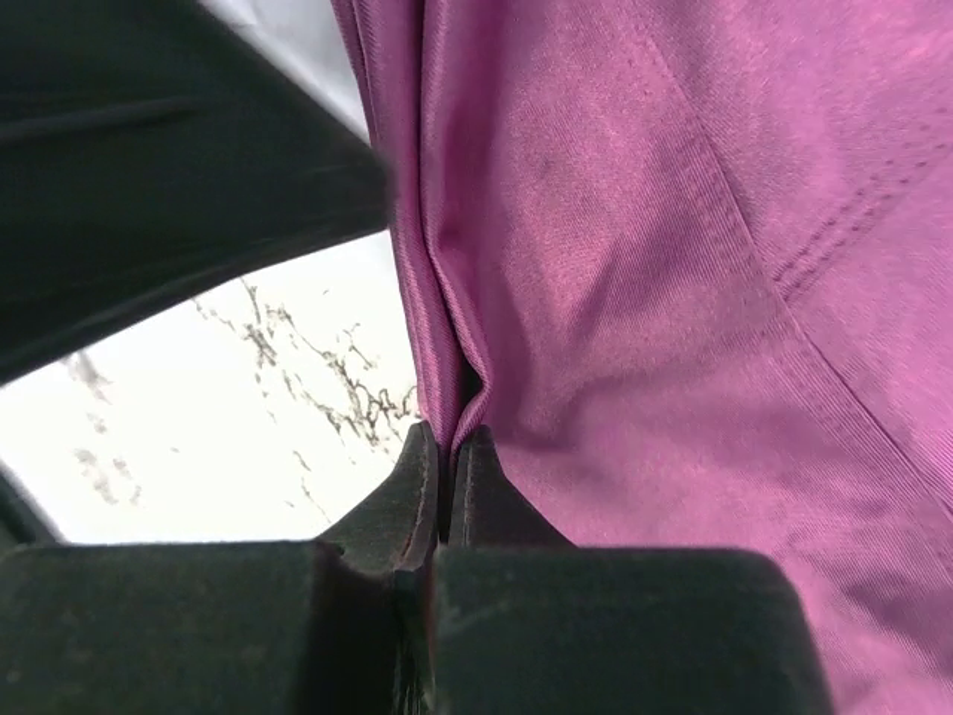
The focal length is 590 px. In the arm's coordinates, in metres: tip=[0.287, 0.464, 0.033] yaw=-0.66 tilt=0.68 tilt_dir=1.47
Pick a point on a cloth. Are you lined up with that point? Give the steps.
Cloth: pixel (673, 215)
Where the gripper would land, going straight down: (476, 419)
Offset right in the picture ≈ 0.048 m
Offset up in the picture ≈ 0.056 m
Picture right, in the arm's axes = (cos(yaw), sin(yaw)) = (cos(-0.66), sin(-0.66)) = (0.790, -0.613)
Picture up, in the arm's axes = (-sin(yaw), cos(yaw)) = (0.613, 0.790)
Move = offset right × picture right + offset up × picture up = 0.048 × (0.790, -0.613) + 0.056 × (0.613, 0.790) = (0.072, 0.015) m
New position = tip + move = (0.287, 0.464) + (0.072, 0.015) = (0.359, 0.479) m
Length of the move = √(0.072² + 0.015²) = 0.074 m
Lined up (within 0.02 m)? 0.074 ≥ 0.02, so no
